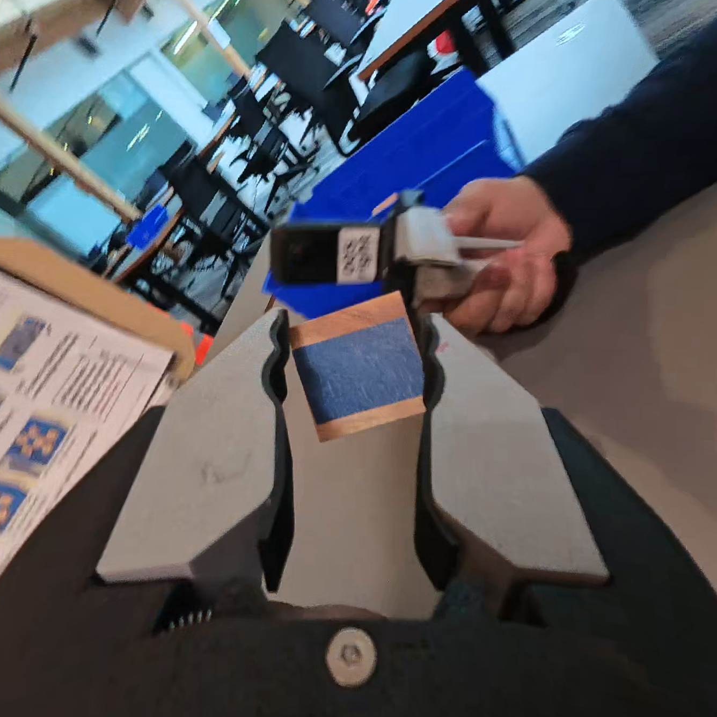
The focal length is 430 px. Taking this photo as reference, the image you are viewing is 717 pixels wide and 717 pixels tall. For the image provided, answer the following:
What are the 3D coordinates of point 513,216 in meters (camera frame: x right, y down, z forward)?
(0.106, -0.097, 0.295)

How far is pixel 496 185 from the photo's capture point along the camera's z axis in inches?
11.55

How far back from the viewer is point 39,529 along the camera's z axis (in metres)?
0.067

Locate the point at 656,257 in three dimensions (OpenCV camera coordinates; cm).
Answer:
(21.2, -7.2, 30.9)

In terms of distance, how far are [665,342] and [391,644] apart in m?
0.292

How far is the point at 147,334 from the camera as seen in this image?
1.535 ft

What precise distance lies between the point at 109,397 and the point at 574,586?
1.488ft

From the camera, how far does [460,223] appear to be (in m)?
0.279

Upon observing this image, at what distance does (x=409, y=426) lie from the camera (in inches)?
14.54

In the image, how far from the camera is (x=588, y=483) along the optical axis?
7.6cm

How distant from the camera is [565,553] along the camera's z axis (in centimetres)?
6.5

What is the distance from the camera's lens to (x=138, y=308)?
0.473 m

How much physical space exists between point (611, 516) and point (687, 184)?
32.6 centimetres

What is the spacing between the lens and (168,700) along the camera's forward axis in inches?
1.82

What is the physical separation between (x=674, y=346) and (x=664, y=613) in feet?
0.856

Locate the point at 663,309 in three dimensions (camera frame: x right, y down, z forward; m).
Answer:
(0.199, -0.032, 0.284)
